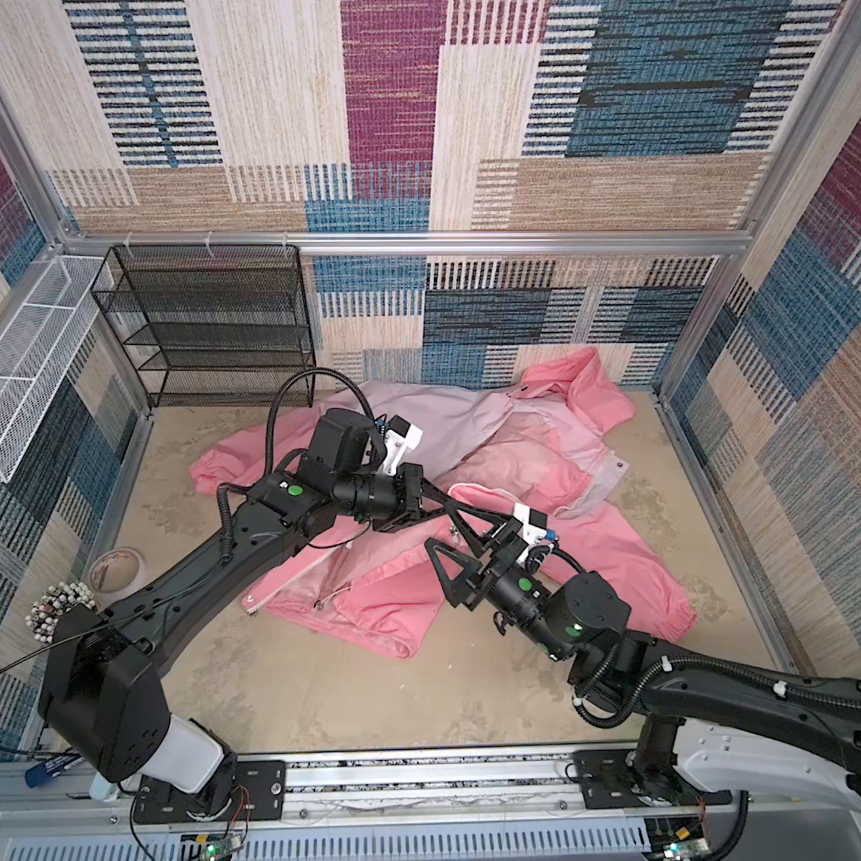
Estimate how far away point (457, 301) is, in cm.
109.0
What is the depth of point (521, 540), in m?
0.63
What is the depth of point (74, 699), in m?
0.45
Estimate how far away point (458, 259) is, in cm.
101.8
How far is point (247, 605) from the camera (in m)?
0.88
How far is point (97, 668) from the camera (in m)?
0.47
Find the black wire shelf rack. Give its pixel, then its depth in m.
(201, 323), 1.119 m
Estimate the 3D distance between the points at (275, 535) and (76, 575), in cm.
66.7
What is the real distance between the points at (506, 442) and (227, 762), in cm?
70.6
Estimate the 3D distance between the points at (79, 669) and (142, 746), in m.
0.09
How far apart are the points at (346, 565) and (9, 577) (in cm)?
50.6
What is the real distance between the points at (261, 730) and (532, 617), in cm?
46.0
